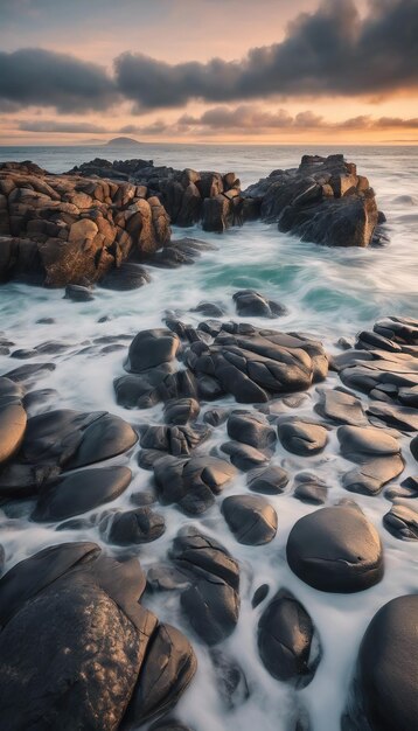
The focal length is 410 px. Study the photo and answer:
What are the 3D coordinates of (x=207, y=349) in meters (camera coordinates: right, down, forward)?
(-0.03, -0.26, 6.84)

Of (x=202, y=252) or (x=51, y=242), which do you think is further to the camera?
(x=202, y=252)

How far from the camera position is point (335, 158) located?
88.6 ft

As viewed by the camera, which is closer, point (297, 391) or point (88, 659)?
point (88, 659)

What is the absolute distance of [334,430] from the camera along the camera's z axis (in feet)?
16.7

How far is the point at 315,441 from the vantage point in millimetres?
4746

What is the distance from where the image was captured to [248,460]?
178 inches

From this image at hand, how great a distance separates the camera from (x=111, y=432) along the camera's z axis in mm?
4848

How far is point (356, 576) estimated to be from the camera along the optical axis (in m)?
3.05

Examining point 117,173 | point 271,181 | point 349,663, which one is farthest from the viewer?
point 117,173

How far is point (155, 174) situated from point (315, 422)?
27.1 metres

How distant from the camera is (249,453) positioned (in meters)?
4.60

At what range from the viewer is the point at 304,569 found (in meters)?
3.15

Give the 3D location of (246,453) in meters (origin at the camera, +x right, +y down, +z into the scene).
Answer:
(0.42, 0.98, 4.60)

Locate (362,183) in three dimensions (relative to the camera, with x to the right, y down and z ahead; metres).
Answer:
(7.74, -9.15, 20.78)

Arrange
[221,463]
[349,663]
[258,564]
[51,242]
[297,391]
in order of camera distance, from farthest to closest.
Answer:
[51,242] → [297,391] → [221,463] → [258,564] → [349,663]

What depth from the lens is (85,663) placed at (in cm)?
224

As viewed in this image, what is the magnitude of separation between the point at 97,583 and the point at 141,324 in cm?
680

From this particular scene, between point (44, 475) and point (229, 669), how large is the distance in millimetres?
2631

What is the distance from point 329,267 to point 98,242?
715cm

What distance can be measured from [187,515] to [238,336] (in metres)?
3.95

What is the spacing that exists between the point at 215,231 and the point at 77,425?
1566 centimetres

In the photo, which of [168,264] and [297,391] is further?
[168,264]
